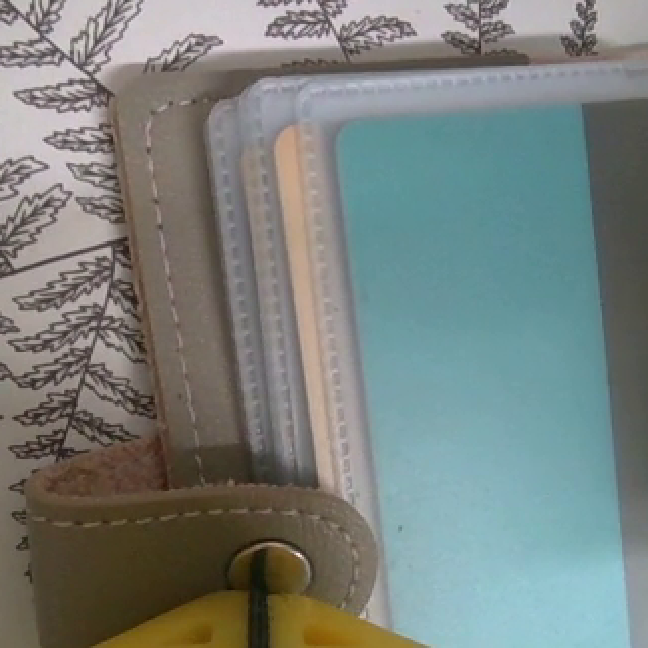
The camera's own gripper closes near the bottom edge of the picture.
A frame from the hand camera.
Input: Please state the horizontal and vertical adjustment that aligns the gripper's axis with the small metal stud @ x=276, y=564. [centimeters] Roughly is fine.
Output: I'd say 0 cm right and 1 cm up.
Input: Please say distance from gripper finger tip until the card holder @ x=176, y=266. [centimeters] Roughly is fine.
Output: The gap is 5 cm.
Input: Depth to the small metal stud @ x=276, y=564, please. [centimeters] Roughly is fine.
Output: Approximately 9 cm.
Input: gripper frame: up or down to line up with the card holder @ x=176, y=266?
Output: Go up.
